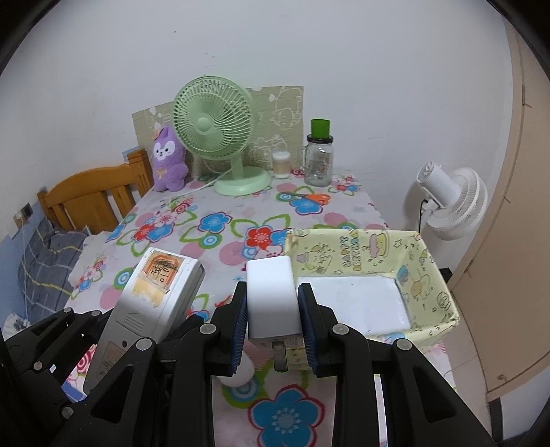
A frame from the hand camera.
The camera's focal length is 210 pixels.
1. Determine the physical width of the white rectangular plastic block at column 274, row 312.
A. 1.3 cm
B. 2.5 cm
B
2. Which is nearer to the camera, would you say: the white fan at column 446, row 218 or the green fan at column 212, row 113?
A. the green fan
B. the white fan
A
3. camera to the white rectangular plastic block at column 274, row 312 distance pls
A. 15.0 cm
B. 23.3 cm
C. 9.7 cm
C
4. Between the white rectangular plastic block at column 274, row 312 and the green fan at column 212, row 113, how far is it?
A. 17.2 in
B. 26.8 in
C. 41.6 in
A
